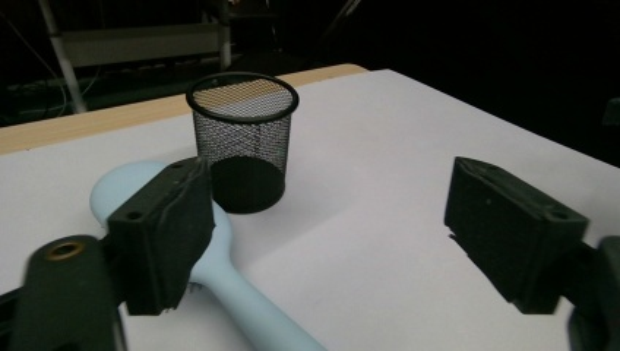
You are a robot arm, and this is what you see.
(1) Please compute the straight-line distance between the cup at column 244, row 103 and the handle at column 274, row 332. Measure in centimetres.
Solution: 20.1 centimetres
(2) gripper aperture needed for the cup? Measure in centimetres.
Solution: 7.5 centimetres
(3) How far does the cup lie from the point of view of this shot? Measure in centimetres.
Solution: 29.8 centimetres
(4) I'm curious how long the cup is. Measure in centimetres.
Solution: 12.7 centimetres
